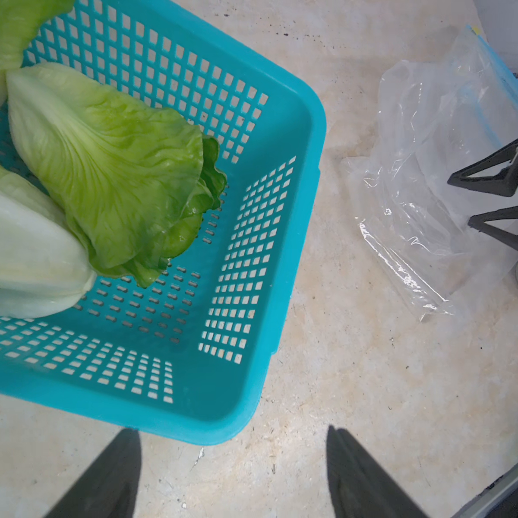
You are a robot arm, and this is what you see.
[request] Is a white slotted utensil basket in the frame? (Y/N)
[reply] N
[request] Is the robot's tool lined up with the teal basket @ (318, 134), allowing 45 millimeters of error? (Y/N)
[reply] N
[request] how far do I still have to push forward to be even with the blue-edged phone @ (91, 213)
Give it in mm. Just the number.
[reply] Blue-edged phone not visible
